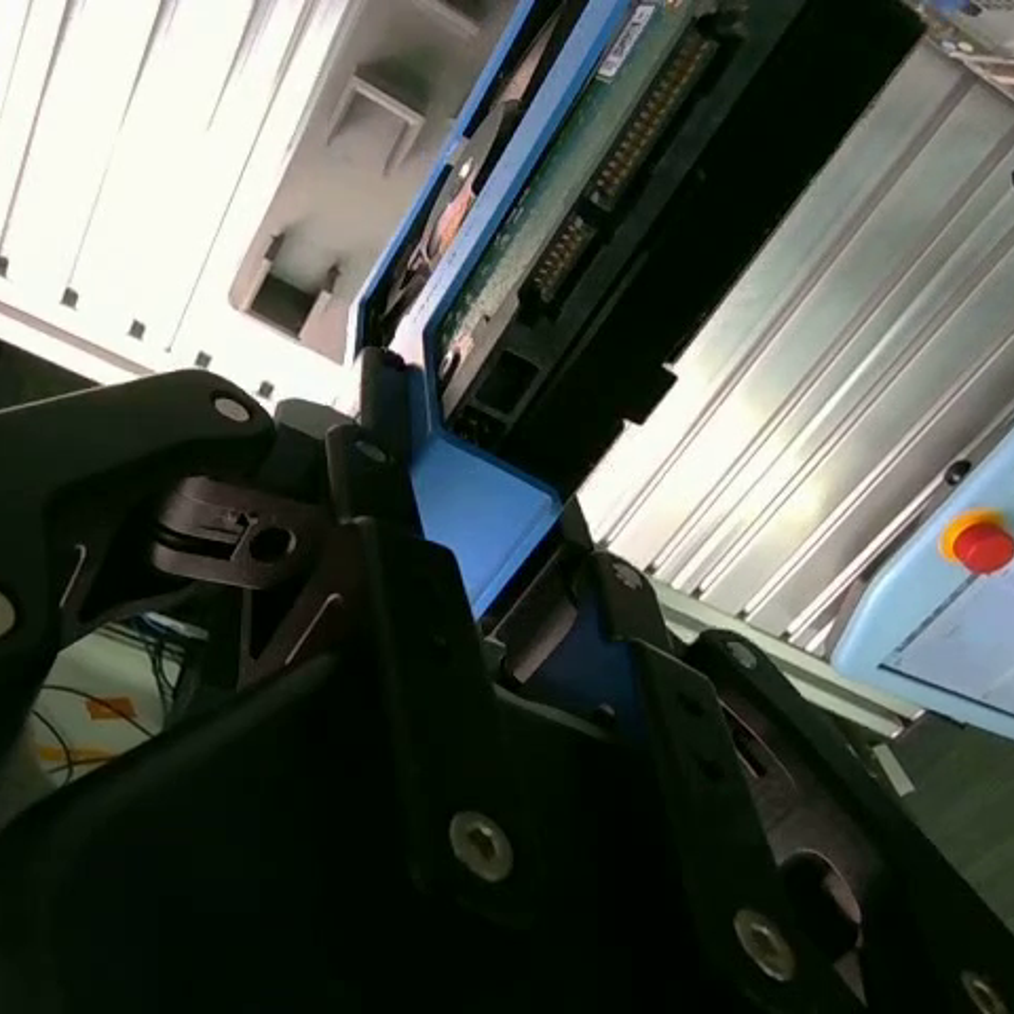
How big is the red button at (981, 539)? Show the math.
Physical span: about 3.4 cm
Edge pixels: (958, 563), (1002, 519)
Span in pixels = sqrt((1002 - 958)^2 + (563 - 519)^2) = 62 px
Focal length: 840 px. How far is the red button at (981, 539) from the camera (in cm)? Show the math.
Depth = focal length * physical span / span in pixels = 840 * 3.4 / 62 = 46.1 cm
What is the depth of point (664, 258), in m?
0.12
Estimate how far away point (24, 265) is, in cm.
45.7
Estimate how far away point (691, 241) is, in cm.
11.7
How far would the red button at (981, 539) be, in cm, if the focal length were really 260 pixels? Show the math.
Depth = focal length * physical span / span in pixels = 260 * 3.4 / 62 = 14.3 cm
